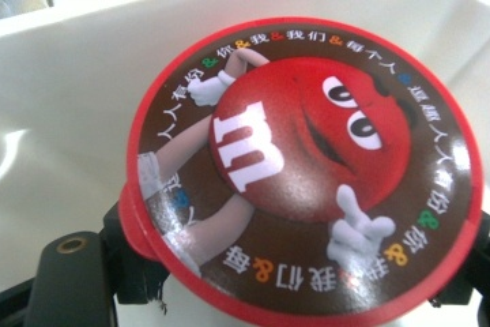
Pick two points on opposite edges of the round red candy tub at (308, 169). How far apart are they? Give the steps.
Physical size ≈ 5.8 cm
Edge pixels: (129, 148), (479, 200)
Size in the image = √((479 - 129)² + (200 - 148)²) = 354 px
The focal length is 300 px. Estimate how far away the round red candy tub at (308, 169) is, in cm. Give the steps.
Depth = focal length × physical size / size in the image = 300 × 5.8 / 354 = 4.9 cm
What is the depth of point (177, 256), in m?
0.042
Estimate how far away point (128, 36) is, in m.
0.068
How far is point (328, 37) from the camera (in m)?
0.060
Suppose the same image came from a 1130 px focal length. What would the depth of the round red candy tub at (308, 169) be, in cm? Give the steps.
Depth = focal length × physical size / size in the image = 1130 × 5.8 / 354 = 18.5 cm
